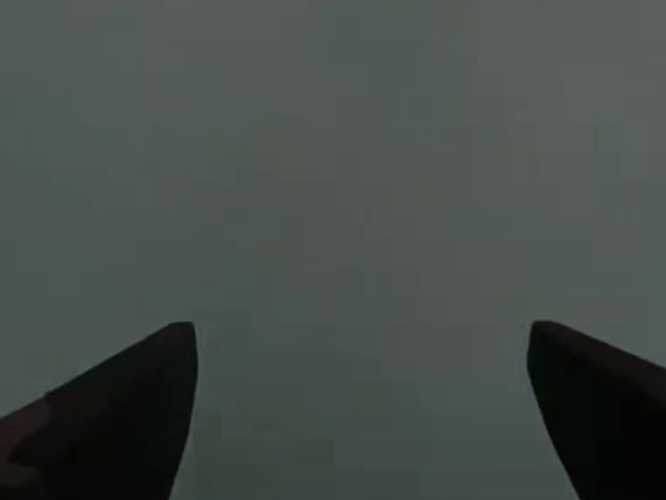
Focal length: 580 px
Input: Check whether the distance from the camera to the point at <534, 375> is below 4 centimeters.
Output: Nope
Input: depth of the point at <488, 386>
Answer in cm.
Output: 14.5 centimeters
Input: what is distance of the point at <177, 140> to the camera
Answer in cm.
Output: 17.4 centimeters
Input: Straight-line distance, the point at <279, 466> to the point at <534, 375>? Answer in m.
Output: 0.061 meters
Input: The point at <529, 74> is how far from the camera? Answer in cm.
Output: 19.9 centimeters
